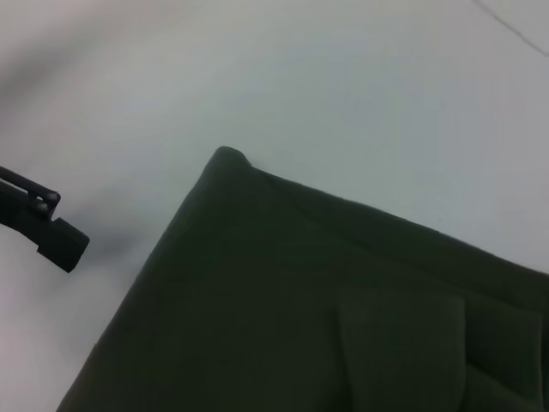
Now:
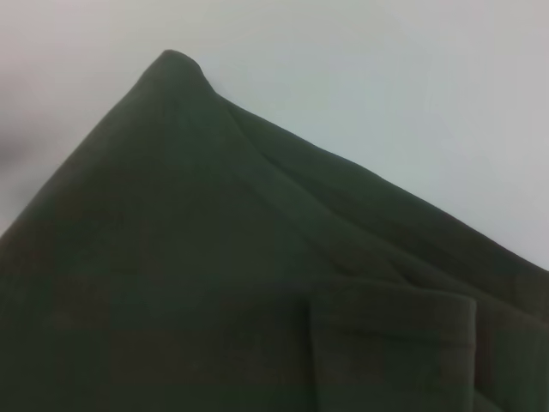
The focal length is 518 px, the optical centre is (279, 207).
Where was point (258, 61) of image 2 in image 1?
[286, 132]
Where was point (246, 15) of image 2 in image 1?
[273, 99]
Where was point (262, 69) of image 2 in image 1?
[290, 137]
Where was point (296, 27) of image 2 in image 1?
[311, 101]
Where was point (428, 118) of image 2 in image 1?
[424, 152]
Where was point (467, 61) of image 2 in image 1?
[451, 102]
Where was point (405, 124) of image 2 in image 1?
[405, 161]
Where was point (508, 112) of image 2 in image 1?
[490, 137]
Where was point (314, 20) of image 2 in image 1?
[324, 93]
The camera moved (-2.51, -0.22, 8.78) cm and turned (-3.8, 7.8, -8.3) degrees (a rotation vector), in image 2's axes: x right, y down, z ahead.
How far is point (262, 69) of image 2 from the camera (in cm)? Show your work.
Match in image 1: (290, 137)
Lens distortion: small
Corrected for the turn = (290, 137) rotated by (3.8, -7.8, 8.3) degrees = (232, 98)
Shift in x = 232 - 262 = -30 px
Pixels from centre = 232 - 279 = -47 px
Depth = (focal length · move right - pixels from centre · move ahead) / shift = (518 · (-2.51) - (-47) · 8.78) / (-30) = (-1300.18 - (-412.66)) / (-30) = -887.52 / (-30) = 29.6 cm
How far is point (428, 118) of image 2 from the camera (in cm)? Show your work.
Match in image 1: (424, 152)
Lens distortion: small
Corrected for the turn = (424, 152) rotated by (3.8, -7.8, 8.3) degrees = (360, 135)
Shift in x = 360 - 428 = -68 px
Pixels from centre = 360 - 279 = 81 px
Depth = (focal length · move right - pixels from centre · move ahead) / shift = (518 · (-2.51) - 81 · 8.78) / (-68) = (-1300.18 - 711.18) / (-68) = -2011.36 / (-68) = 29.6 cm
